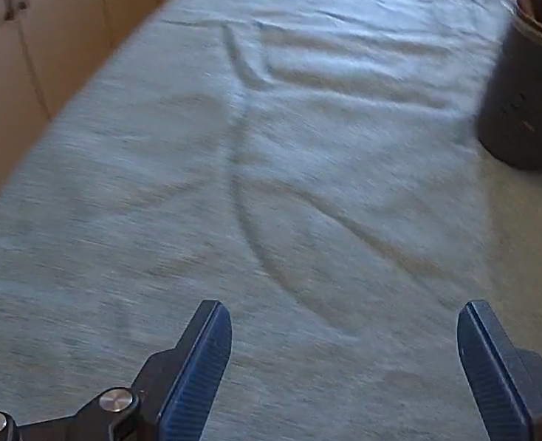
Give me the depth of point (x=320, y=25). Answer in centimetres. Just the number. 40
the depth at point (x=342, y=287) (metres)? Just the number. 0.22
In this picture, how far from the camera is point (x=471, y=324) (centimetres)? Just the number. 10
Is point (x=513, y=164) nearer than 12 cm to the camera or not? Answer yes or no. No.
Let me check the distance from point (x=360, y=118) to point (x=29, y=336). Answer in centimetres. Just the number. 25
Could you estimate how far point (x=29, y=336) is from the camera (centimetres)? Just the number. 20
